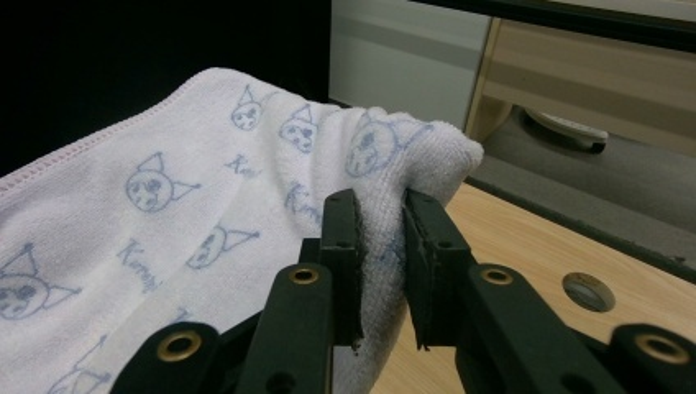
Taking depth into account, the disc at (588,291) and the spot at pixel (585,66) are 105 centimetres apart.
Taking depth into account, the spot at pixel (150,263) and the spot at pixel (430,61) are 143 centimetres apart.
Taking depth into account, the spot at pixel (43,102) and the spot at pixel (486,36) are 132 centimetres apart.
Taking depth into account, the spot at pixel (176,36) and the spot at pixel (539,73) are 117 centimetres apart.
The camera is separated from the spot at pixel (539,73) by 122 centimetres.
